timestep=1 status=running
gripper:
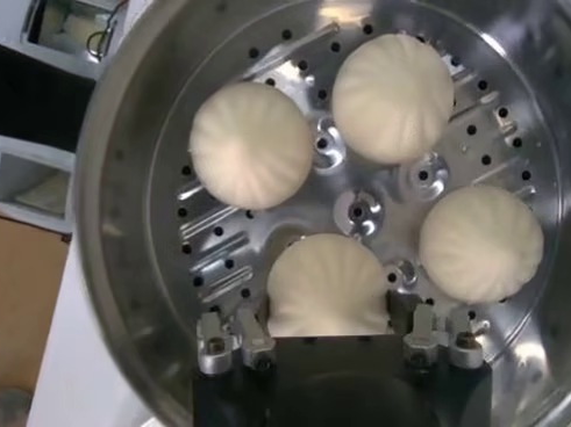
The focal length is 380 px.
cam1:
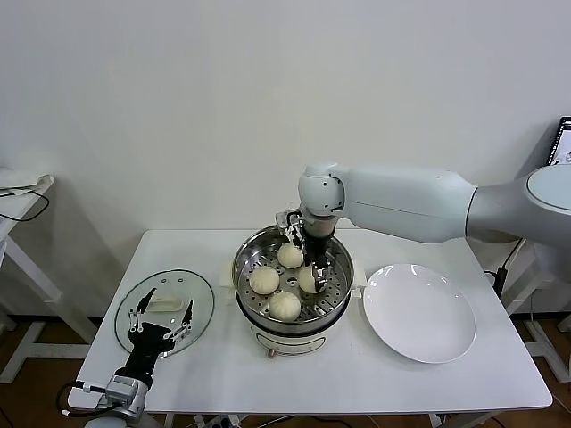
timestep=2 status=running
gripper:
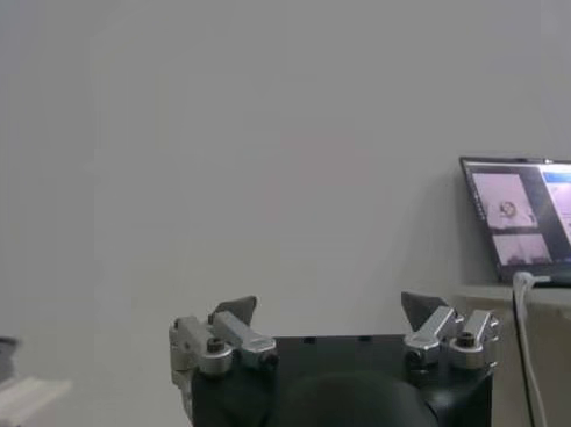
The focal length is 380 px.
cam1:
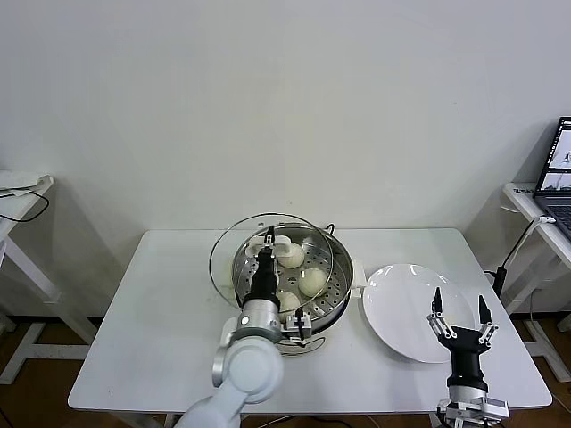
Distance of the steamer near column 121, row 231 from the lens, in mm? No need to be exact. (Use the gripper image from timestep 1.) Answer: approx. 232 mm
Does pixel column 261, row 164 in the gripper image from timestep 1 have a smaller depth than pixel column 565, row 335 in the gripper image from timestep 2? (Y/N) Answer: Y
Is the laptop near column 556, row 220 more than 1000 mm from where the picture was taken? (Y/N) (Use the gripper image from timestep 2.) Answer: N
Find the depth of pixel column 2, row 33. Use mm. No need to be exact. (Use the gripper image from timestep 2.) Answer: approx. 653 mm
